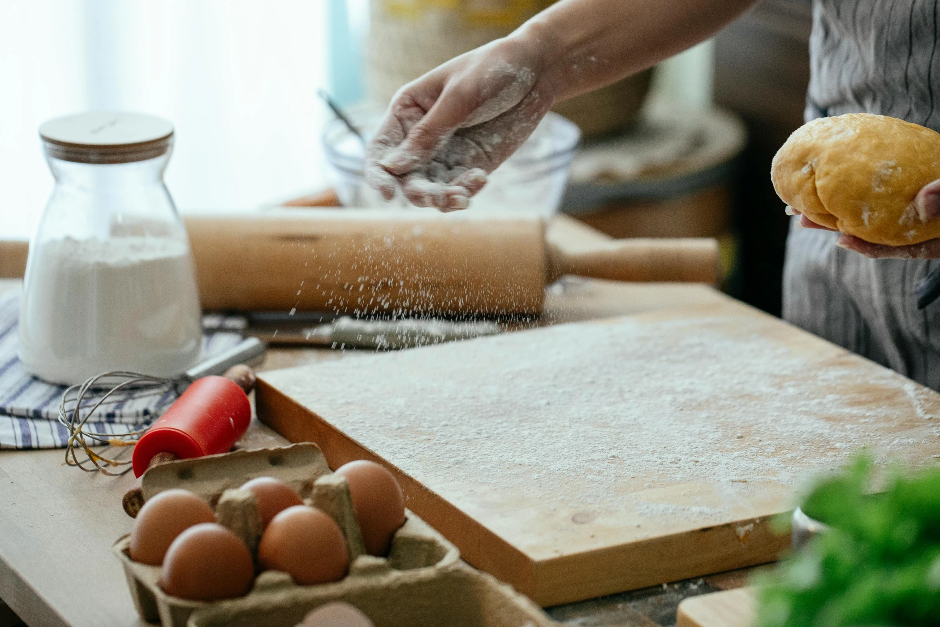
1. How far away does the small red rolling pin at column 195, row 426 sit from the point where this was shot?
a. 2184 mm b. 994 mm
b. 994 mm
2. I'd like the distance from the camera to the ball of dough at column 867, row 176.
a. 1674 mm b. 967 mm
b. 967 mm
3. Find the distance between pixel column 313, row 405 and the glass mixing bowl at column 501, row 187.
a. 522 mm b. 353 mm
b. 353 mm
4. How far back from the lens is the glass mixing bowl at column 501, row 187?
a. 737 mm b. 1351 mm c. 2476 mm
b. 1351 mm
